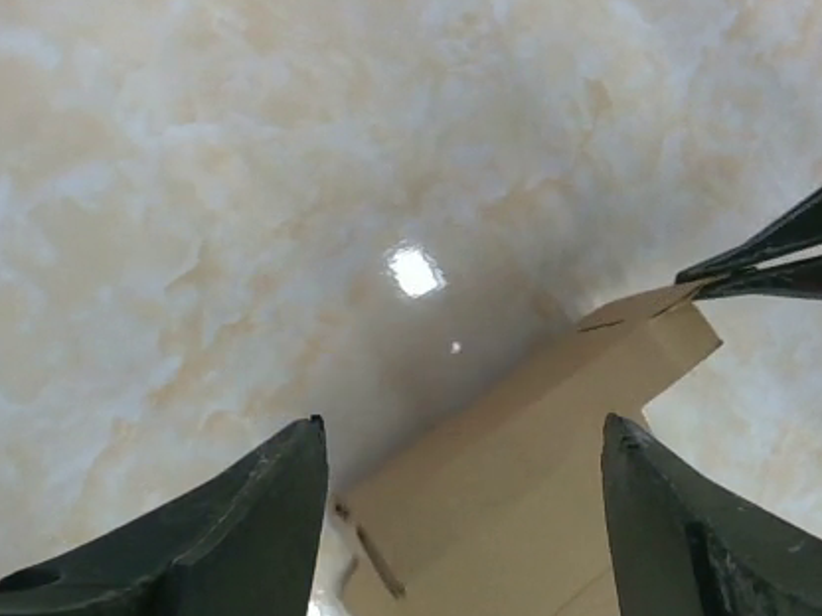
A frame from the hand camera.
Only counting the approach direction, the plain brown cardboard box near 479,579 is forward of the fingertip plane by 5.9 centimetres.
The horizontal offset in the image from the tool tip to the plain brown cardboard box near 479,579 is 0.9 centimetres to the right.
